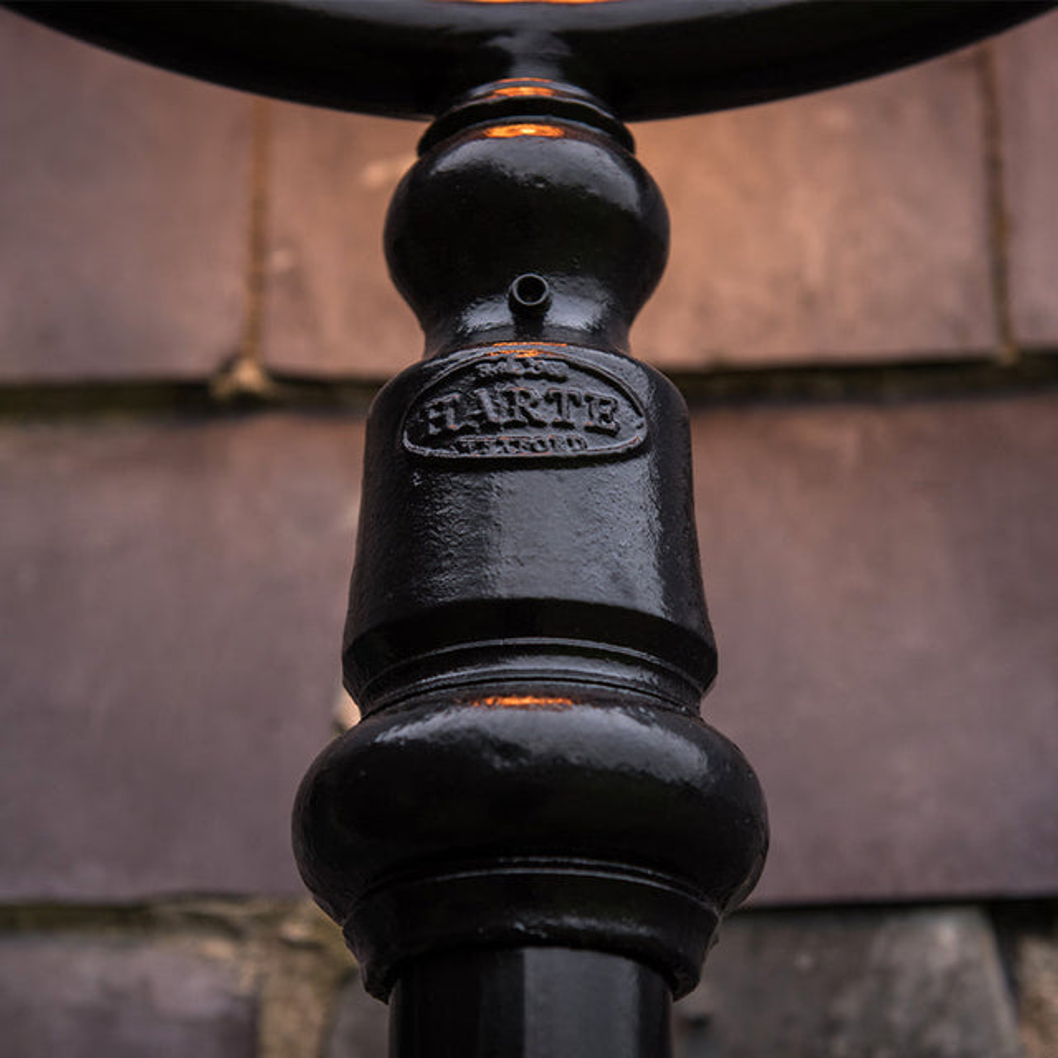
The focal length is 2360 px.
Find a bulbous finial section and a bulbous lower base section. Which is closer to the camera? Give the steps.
Bulbous finial section: at (528, 223), depth ≈ 71.6 cm
Bulbous lower base section: at (529, 829), depth ≈ 63.1 cm
Depths: 63.1 < 71.6
Answer: bulbous lower base section
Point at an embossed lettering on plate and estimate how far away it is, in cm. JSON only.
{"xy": [524, 410], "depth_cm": 68.2}
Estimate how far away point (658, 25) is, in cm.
74.8
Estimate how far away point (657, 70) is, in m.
0.756
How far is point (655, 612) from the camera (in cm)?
67.1
